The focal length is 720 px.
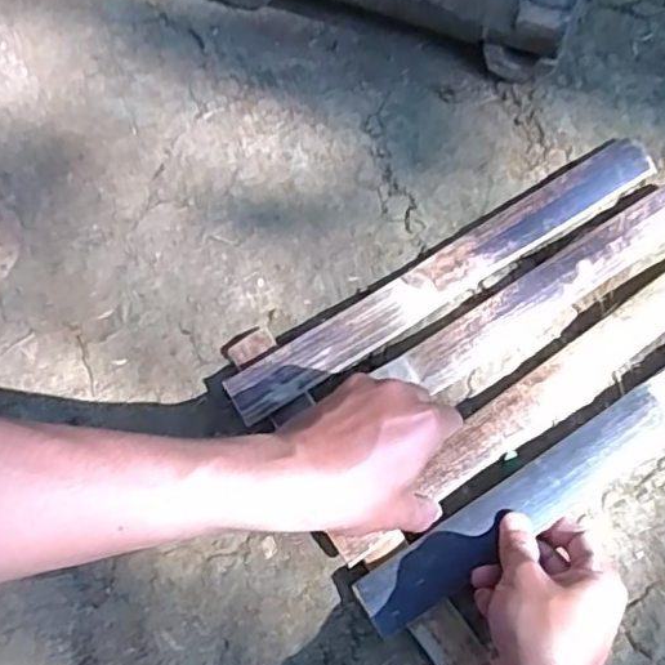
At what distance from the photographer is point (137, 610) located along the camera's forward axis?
0.47 meters

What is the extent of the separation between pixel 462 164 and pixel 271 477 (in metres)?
0.31

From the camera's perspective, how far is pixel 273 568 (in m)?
0.47

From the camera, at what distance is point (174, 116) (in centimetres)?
58.9

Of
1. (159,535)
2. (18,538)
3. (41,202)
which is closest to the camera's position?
(18,538)

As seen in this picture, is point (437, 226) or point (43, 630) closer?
point (43, 630)

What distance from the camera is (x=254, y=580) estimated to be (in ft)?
1.55

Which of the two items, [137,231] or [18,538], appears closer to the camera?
[18,538]

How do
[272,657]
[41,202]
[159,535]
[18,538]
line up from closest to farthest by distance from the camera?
[18,538] → [159,535] → [272,657] → [41,202]

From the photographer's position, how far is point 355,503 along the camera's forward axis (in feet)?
1.23

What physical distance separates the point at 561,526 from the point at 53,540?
0.30m

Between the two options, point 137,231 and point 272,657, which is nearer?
point 272,657

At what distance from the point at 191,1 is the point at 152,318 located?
27.7 cm

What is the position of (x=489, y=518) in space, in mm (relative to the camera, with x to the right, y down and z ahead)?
(101, 121, 453)

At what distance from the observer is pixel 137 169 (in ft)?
1.90

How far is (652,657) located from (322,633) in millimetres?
216

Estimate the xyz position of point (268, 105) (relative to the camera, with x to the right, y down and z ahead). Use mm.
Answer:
(-49, -178, 589)

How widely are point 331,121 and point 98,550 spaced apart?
381 mm

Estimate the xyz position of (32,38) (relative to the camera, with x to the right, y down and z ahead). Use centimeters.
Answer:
(-24.5, -24.1, 63.6)

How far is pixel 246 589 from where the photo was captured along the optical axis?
1.543 feet

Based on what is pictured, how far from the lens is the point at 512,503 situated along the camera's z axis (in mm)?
455

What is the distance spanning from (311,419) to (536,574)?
0.501 feet

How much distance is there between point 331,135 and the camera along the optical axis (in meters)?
0.57
